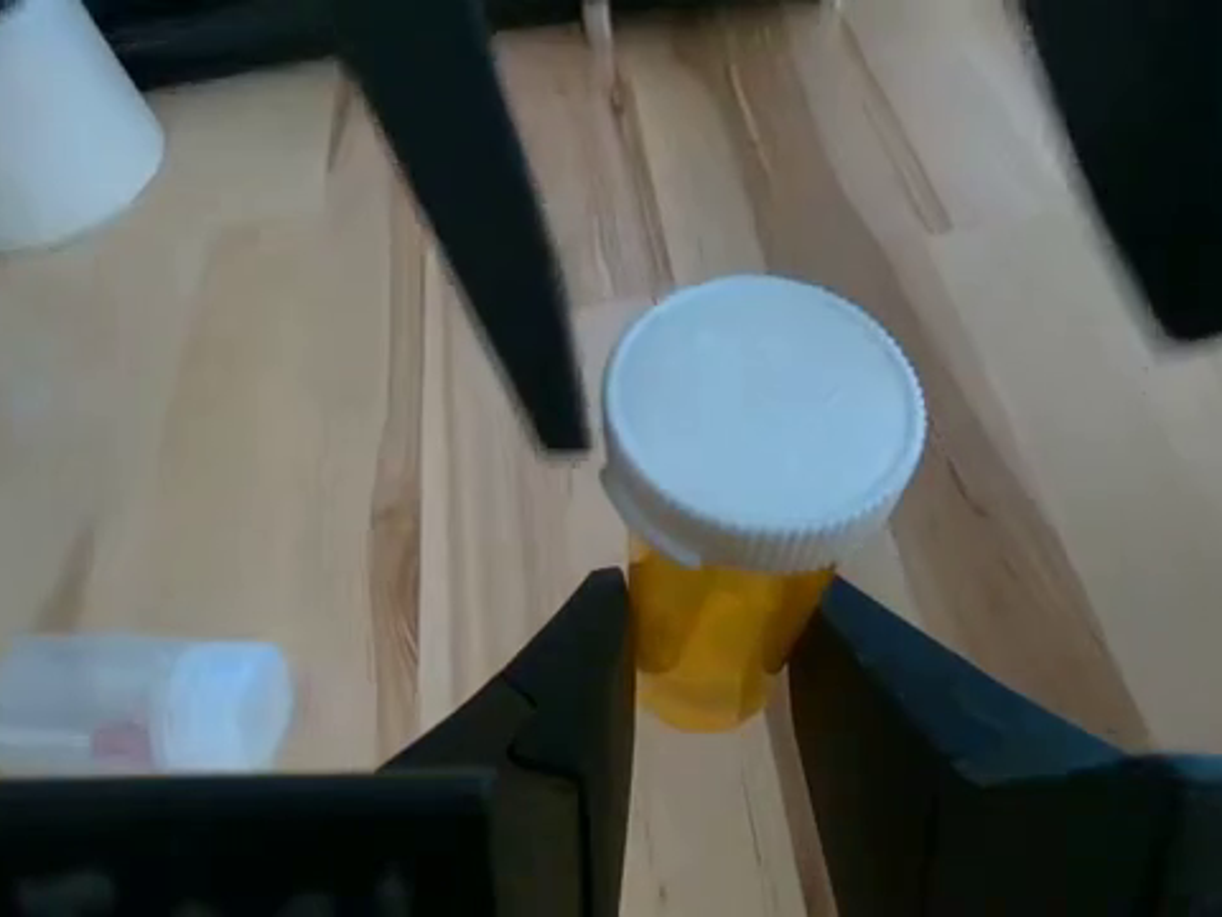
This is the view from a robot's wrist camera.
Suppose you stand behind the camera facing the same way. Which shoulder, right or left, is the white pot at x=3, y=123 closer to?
left
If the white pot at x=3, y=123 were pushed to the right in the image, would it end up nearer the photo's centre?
yes
